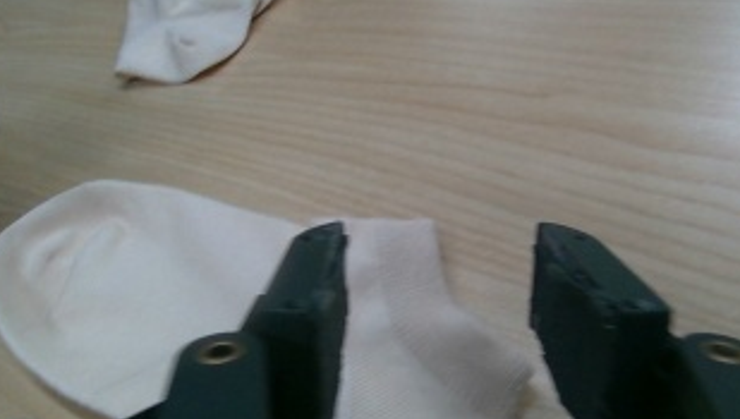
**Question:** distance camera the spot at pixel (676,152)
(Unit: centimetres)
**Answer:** 16 cm

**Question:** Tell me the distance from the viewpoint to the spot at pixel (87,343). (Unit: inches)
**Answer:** 7 in

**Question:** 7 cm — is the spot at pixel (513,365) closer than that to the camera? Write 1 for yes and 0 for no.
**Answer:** 0

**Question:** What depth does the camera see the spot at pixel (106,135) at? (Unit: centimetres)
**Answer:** 26 cm

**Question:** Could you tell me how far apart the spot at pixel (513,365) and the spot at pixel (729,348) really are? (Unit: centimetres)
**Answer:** 7 cm

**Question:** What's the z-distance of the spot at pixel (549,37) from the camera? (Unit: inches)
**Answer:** 9 in

